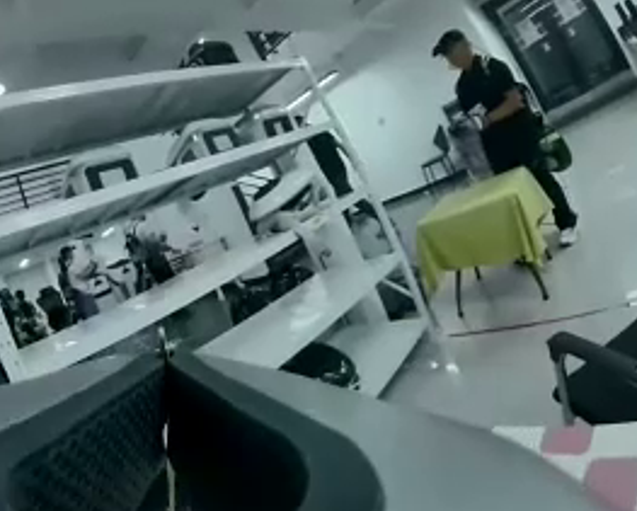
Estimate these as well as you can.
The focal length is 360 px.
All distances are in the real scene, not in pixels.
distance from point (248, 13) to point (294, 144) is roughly 1.65 metres
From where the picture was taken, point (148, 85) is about 1.28 metres away.
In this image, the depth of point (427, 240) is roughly 2.44 metres.
